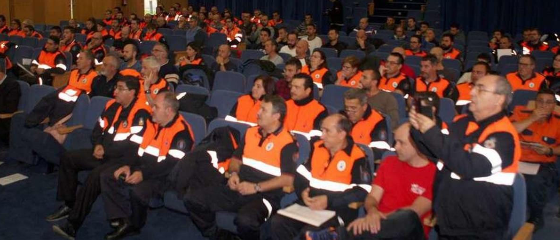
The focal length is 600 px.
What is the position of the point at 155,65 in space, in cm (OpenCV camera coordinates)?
(-126, -55, 611)

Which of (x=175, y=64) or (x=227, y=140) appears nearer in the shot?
(x=227, y=140)

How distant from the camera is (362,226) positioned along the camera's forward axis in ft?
10.8

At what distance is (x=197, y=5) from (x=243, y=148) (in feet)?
55.0

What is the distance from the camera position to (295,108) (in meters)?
5.25

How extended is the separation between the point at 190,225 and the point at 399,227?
2020mm

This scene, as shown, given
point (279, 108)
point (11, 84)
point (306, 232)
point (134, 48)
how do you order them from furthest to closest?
point (134, 48), point (11, 84), point (279, 108), point (306, 232)

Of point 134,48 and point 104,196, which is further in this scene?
point 134,48

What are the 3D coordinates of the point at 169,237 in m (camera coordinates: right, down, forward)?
(-0.82, 0.88, 4.47)

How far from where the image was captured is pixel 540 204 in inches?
179

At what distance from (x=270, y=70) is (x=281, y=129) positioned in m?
3.45

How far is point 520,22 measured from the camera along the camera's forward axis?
1467 cm

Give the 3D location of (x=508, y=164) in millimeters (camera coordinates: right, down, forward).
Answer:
(1115, 217, 2936)

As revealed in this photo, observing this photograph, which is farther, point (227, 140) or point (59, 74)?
point (59, 74)

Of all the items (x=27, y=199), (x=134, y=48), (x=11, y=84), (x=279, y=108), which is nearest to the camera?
(x=279, y=108)

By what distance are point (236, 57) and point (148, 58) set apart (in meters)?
3.91

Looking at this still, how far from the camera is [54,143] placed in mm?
5519

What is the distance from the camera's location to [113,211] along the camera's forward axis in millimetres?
4425

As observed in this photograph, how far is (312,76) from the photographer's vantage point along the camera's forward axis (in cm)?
734

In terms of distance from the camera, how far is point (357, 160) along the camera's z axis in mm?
3686

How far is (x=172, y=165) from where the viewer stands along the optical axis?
4.42 metres

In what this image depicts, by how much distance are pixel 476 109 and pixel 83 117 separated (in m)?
3.94

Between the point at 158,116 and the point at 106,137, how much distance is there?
0.78 meters
